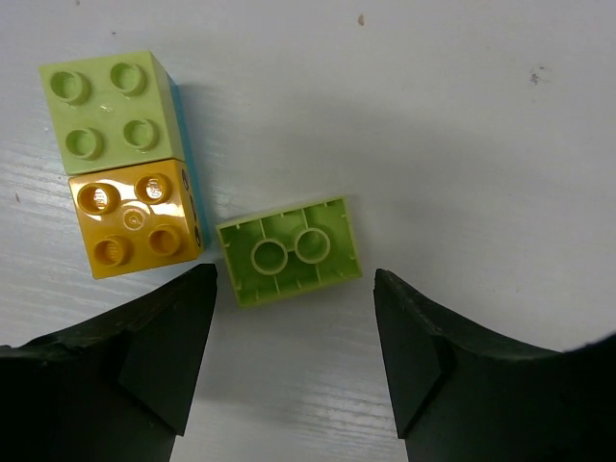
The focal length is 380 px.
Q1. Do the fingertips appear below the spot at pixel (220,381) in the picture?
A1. No.

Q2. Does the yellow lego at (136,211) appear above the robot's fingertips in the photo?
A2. Yes.

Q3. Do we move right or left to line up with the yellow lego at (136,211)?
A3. It's left for the yellow lego at (136,211).

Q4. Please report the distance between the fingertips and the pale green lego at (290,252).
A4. The pale green lego at (290,252) is 1.2 cm away.

